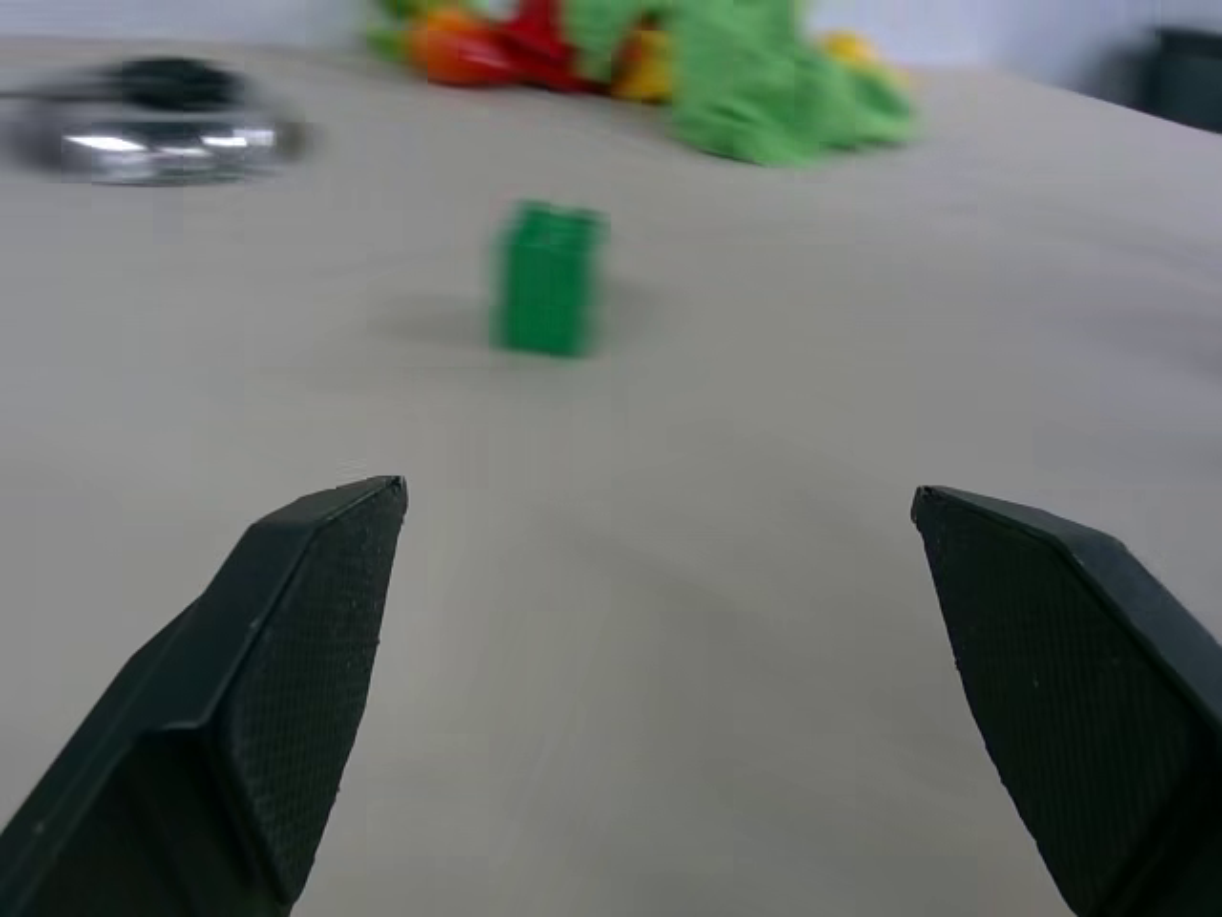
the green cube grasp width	3.3 cm
